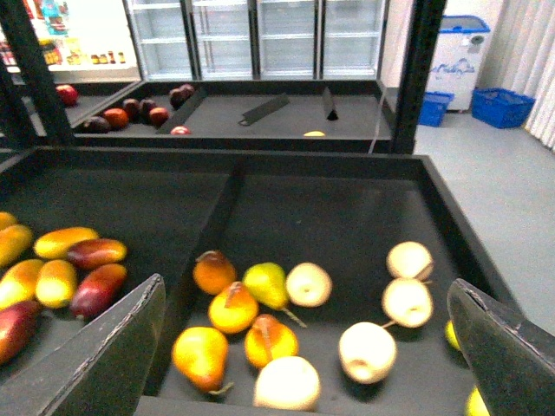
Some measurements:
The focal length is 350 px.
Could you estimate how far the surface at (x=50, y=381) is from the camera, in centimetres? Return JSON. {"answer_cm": 6.1}
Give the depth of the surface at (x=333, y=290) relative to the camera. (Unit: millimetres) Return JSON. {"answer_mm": 653}
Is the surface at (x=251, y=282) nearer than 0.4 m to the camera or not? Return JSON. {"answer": false}
